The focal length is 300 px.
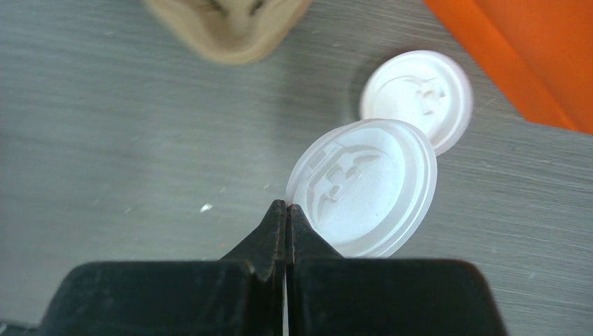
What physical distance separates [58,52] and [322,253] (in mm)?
323

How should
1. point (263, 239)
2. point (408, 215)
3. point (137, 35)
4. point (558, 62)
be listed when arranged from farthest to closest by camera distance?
1. point (137, 35)
2. point (558, 62)
3. point (408, 215)
4. point (263, 239)

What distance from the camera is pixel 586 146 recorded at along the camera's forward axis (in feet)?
0.976

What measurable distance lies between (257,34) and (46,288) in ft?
1.229

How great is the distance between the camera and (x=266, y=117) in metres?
0.291

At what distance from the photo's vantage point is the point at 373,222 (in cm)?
16.9

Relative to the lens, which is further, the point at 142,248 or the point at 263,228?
the point at 142,248

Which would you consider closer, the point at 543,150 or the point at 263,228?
the point at 263,228

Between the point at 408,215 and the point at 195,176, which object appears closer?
the point at 408,215

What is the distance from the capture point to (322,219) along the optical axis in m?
0.156

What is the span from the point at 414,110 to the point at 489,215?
0.498 feet

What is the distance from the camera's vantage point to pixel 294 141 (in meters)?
0.297

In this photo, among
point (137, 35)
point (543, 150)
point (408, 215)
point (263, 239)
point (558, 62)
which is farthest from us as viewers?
point (543, 150)

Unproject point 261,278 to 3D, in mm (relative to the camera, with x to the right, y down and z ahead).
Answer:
(-5, 16, 44)

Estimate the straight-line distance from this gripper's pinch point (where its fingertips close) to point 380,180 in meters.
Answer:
0.052

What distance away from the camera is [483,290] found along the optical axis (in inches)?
1.28

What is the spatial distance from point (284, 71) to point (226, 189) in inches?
5.12

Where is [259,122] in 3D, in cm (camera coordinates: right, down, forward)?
(-3.3, -4.7, 29.3)

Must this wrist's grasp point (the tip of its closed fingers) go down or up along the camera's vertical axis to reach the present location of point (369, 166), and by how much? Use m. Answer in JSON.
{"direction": "up", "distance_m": 0.021}

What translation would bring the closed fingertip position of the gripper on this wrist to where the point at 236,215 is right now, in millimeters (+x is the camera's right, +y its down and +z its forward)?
(-56, 28, 170)

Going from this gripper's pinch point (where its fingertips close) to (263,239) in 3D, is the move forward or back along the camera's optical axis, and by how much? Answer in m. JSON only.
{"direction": "back", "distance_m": 0.055}

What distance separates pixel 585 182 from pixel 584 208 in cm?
2.9

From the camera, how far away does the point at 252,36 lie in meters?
0.203

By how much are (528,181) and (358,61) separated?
0.216 metres

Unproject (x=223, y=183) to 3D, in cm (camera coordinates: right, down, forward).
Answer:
(-7.1, 1.2, 31.0)

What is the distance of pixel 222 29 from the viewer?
0.220 m

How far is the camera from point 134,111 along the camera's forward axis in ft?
0.951
